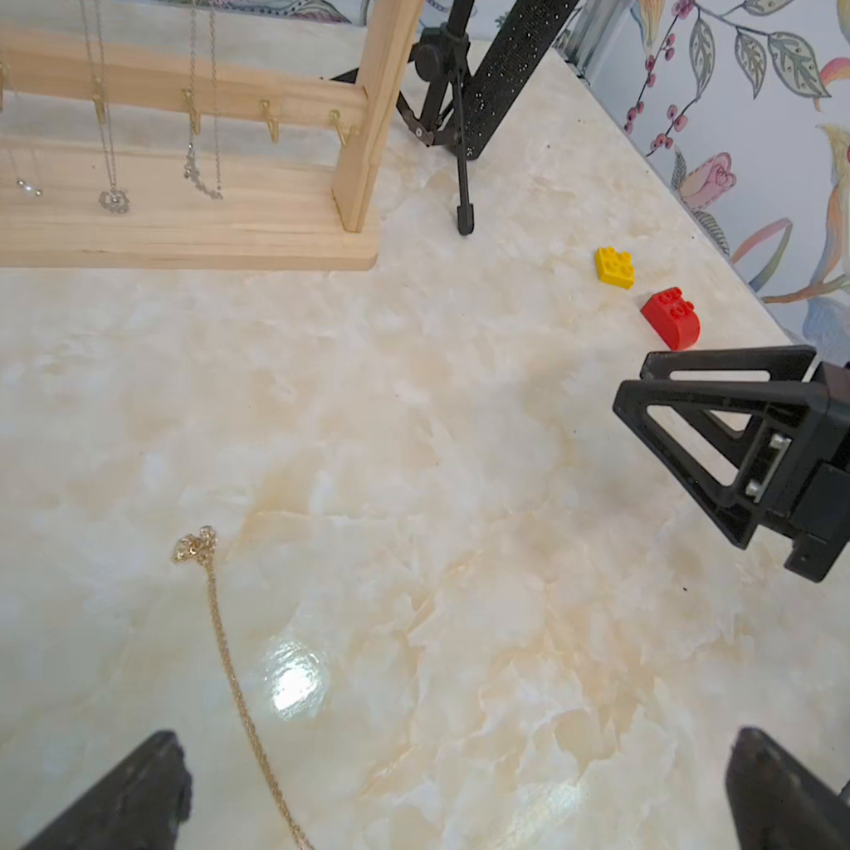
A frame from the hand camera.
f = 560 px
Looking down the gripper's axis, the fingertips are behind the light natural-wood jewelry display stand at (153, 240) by 11.2 inches.
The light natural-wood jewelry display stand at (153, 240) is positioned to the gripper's left.
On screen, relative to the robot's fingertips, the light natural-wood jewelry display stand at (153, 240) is higher.
